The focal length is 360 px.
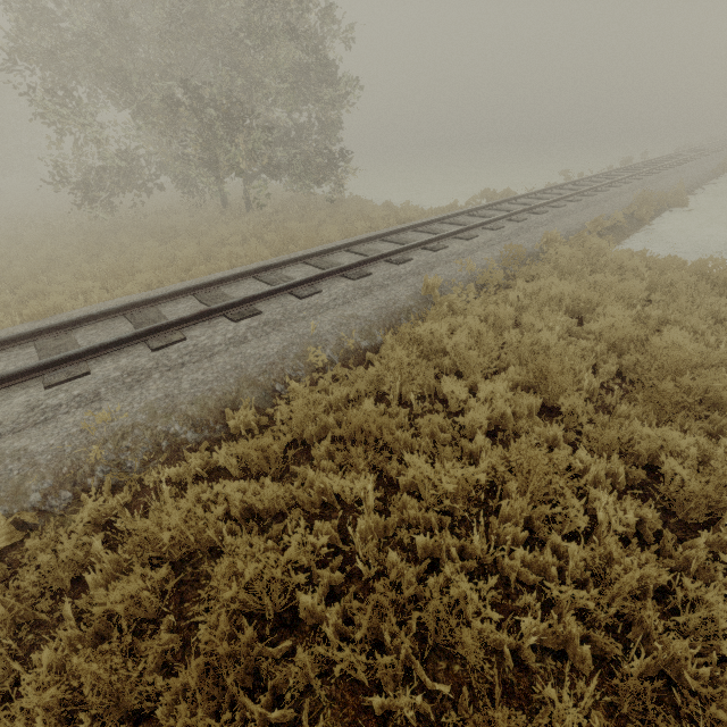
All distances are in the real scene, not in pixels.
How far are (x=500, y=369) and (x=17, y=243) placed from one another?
19460 millimetres

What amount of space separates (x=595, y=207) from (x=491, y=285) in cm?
890

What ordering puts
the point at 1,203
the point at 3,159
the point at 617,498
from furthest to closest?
1. the point at 3,159
2. the point at 1,203
3. the point at 617,498

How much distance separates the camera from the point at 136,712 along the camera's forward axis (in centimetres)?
262

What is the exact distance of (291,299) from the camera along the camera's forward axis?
287 inches

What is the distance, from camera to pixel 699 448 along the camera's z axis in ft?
13.2

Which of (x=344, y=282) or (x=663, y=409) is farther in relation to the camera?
(x=344, y=282)

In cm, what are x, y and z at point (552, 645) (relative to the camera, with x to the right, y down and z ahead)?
(144, 215, 277)

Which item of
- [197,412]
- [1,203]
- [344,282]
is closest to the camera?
[197,412]

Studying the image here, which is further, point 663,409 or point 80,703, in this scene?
point 663,409

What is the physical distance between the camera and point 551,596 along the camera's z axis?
3.10m

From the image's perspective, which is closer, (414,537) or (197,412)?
(414,537)

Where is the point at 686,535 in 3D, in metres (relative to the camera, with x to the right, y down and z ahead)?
(3.09, 1.65, 3.47)

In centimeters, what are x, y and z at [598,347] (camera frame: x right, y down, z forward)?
(370, -26, 574)

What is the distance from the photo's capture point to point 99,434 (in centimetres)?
441

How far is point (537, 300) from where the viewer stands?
24.3ft

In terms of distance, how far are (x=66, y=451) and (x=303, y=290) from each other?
4.73 m

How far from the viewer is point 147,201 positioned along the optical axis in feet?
83.1

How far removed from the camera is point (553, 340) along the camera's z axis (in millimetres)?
5969

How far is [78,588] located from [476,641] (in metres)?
3.56
